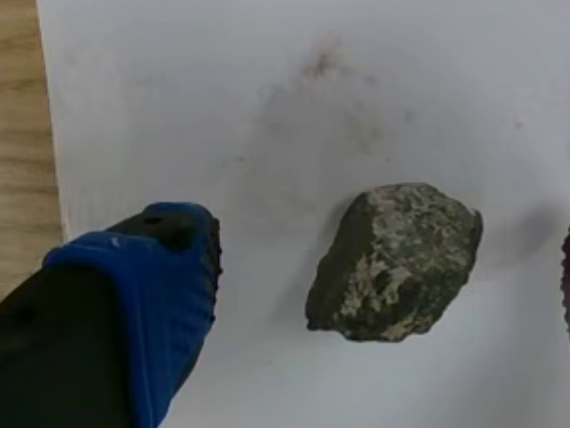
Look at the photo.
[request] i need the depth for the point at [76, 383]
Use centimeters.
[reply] 9.3cm
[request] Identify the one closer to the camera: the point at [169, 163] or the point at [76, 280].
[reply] the point at [76, 280]
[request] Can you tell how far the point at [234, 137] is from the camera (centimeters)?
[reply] 12.0cm
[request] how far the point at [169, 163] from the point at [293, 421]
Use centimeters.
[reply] 5.1cm
